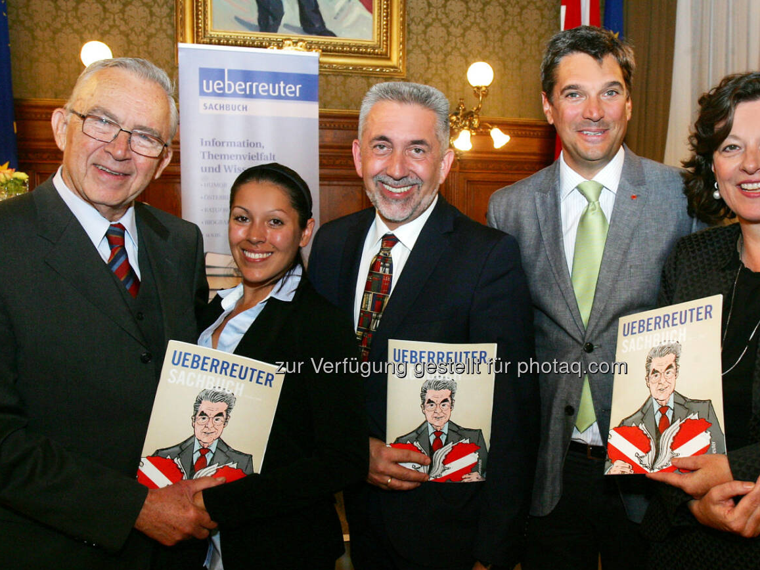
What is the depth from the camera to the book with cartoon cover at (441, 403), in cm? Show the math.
Edge pixels: (441, 343), (441, 482)
Physical span across the line of sight: about 32.0 cm
Span in pixels = 482 - 343 = 139 px
Focal length: about 660 px
Depth = focal length * physical span / span in pixels = 660 * 32.0 / 139 = 151.9 cm
